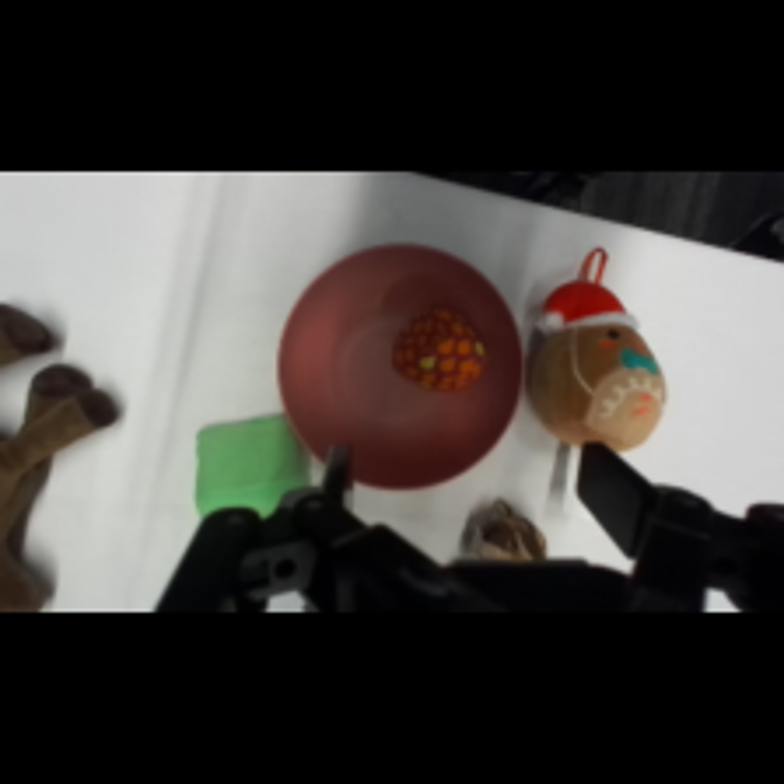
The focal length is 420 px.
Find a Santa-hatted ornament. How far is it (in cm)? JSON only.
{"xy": [596, 372], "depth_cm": 29.9}
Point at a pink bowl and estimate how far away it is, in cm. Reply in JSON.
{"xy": [400, 369], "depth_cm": 33.2}
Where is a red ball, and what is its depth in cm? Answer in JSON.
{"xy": [439, 351], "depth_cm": 31.0}
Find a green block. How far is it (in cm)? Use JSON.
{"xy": [250, 463], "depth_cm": 31.4}
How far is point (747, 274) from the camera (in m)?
0.388
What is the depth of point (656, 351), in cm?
38.2
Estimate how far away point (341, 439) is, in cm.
32.9
